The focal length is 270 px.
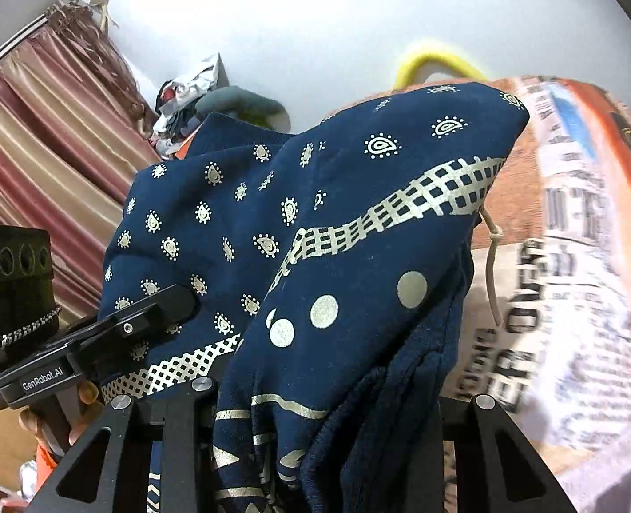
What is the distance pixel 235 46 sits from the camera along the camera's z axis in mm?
1053

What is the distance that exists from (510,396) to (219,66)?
1694 millimetres

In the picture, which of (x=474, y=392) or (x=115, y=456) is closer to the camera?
(x=115, y=456)

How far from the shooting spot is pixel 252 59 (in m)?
1.11

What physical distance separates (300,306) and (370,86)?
4.239 feet

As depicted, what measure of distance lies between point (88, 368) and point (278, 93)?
148.0cm

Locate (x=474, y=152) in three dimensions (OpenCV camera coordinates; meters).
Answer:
(0.050, -0.033, 0.071)

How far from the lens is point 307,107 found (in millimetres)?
1288

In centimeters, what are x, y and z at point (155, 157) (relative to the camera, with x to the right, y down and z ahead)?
(-103.6, -66.3, 148.7)

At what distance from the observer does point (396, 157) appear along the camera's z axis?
3.29 inches

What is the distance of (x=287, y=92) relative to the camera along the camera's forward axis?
1.24 metres

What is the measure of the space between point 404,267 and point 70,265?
188.1 centimetres

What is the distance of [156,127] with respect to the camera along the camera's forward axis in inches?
50.58

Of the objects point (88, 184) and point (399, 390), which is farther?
point (88, 184)

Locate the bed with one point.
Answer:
(574, 309)

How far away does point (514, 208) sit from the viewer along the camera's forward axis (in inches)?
9.69

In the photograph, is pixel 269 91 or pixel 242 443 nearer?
pixel 242 443

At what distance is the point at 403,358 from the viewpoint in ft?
0.23
